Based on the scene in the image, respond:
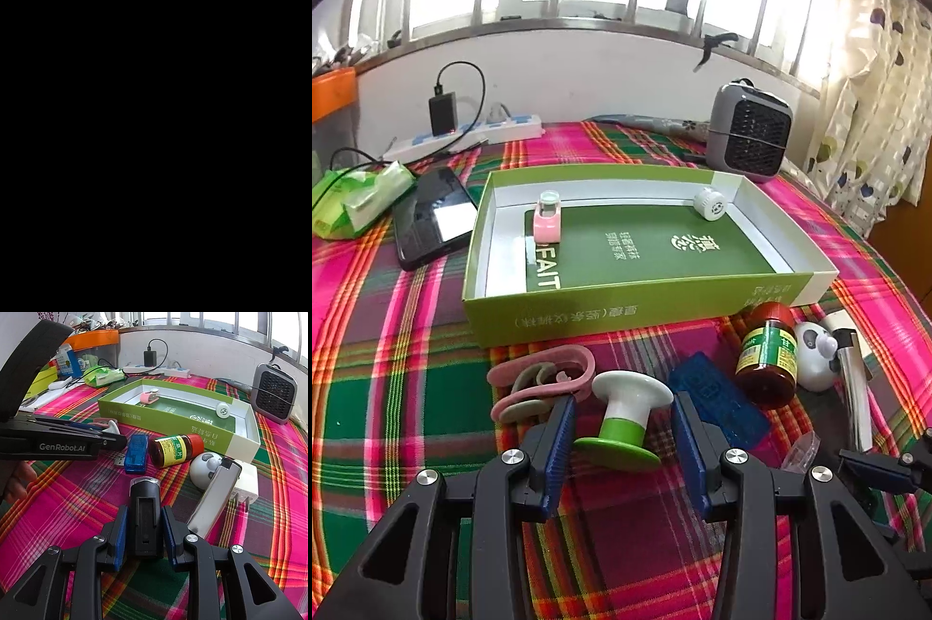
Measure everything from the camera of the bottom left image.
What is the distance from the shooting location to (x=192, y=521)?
111 mm

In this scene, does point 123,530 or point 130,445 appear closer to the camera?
point 123,530

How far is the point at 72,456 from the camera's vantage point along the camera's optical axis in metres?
0.09

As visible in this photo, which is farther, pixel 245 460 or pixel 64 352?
pixel 64 352

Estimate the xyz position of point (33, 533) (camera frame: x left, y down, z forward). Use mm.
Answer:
(115, 65, 101)

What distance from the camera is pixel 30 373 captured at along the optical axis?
57 mm

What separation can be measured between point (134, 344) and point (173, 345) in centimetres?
19.2

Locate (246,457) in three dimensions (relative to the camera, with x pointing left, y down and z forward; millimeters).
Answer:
(-115, -12, 165)

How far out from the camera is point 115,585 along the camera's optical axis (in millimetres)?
83

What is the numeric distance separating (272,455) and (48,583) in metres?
0.28

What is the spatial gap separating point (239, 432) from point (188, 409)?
0.10 meters

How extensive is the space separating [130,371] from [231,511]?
572mm

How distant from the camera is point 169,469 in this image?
16.3 cm

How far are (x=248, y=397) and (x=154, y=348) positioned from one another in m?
0.44

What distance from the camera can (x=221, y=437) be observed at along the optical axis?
0.545 ft

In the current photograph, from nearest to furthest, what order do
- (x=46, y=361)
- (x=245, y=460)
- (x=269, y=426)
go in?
(x=46, y=361)
(x=245, y=460)
(x=269, y=426)

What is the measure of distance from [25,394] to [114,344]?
710 mm

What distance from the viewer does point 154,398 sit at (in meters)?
0.28

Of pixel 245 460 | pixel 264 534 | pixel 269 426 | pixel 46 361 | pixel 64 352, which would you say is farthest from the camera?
pixel 64 352

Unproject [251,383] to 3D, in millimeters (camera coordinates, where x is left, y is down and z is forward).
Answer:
(-386, -324, 439)

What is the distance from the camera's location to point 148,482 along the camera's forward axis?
12.3 centimetres

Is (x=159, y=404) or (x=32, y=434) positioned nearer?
(x=32, y=434)

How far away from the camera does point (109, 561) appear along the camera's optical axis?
6.3 centimetres
